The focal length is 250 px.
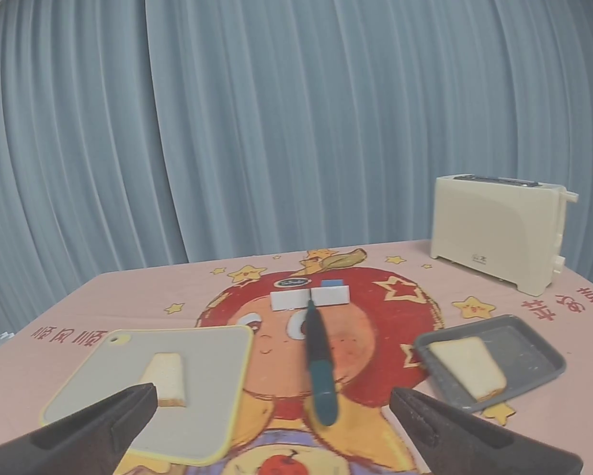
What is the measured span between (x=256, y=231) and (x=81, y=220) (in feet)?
3.36

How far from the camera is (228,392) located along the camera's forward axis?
0.21 m

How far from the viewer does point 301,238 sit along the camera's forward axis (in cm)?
110.8

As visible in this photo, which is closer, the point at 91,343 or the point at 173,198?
the point at 91,343

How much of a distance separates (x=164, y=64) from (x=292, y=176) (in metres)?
0.75

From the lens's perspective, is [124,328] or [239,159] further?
[239,159]

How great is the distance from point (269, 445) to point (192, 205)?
105.2cm

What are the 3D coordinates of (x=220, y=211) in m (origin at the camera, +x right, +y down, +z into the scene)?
(-0.335, -0.117, 1.072)

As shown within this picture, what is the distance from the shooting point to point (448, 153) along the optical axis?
3.236 ft

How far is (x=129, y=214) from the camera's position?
1.07 meters

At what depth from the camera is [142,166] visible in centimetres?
100.2

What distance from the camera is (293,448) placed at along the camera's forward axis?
158mm

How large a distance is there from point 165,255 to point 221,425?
1.12 meters

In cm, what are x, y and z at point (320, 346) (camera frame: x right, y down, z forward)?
(2.2, 9.3, 20.2)

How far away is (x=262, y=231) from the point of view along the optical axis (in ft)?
3.63

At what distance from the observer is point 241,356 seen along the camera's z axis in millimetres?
268

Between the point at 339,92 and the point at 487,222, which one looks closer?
the point at 487,222
